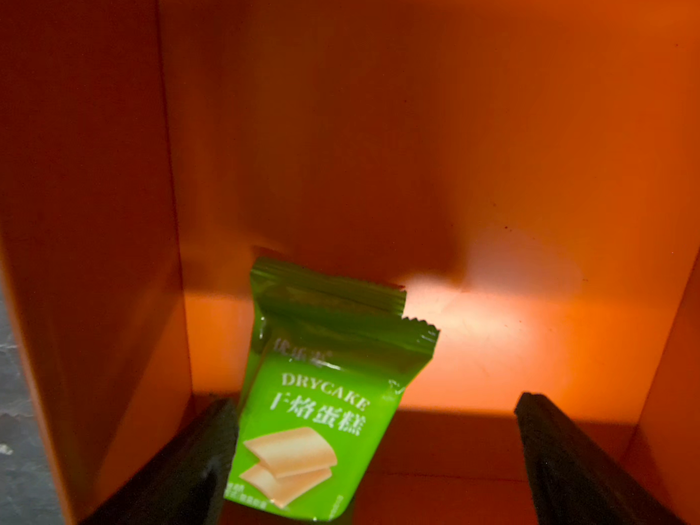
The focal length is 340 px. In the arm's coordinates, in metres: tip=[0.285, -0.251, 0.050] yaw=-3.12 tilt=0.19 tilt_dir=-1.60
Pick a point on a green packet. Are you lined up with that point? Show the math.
Green packet: pixel (311, 423)
Where the gripper would land: (378, 395)
Error right in the picture ≈ -0.021 m
Error up in the picture ≈ -0.009 m
Picture right, in the arm's axes = (cos(yaw), sin(yaw)) = (cos(-3.12), sin(-3.12)) = (-1.000, -0.022)
Picture up, in the arm's axes = (-sin(yaw), cos(yaw)) = (0.022, -1.000)
Move = error right × picture right + error up × picture up = -0.021 × (-1.000, -0.022) + (-0.009) × (0.022, -1.000) = (0.021, 0.009) m
Goal = tip + move = (0.285, -0.251) + (0.021, 0.009) = (0.306, -0.242) m
Distance to move = √(0.021² + 0.009²) = 0.023 m
Lined up (within 0.02 m)? 0.023 ≥ 0.02, so no
